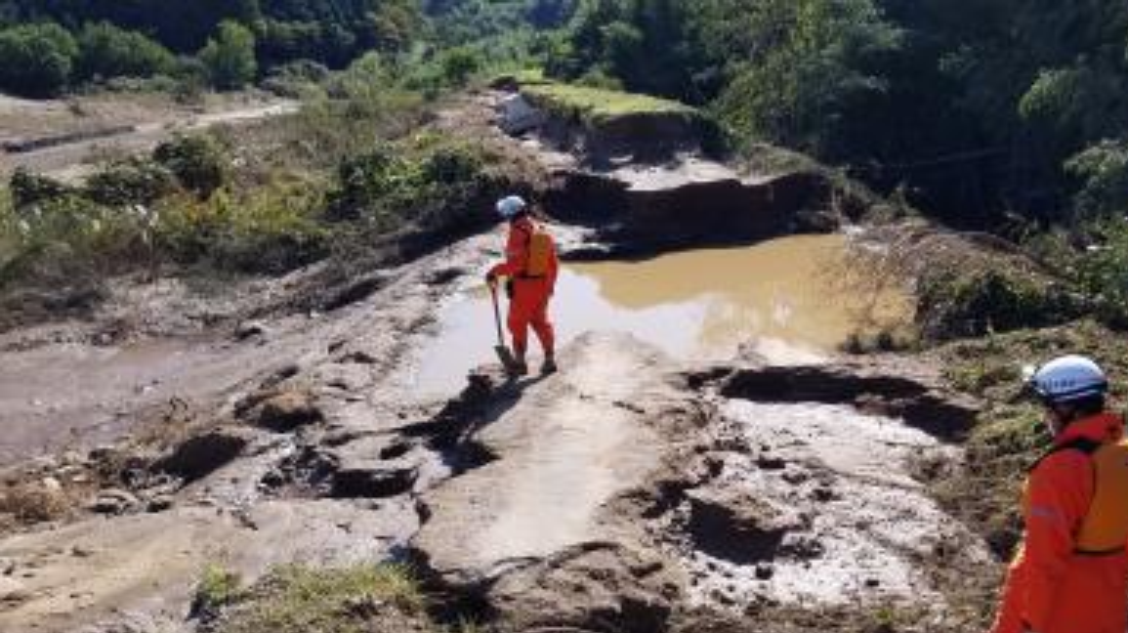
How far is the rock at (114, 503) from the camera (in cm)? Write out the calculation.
Endpoints: (91, 501), (139, 501)
Actual span ≈ 35.5 cm
Apparent span = 139 - 91 = 48 px
Focal length ≈ 1380 px
Depth = focal length × actual span / apparent span = 1380 × 35.5 / 48 = 1020.6 cm
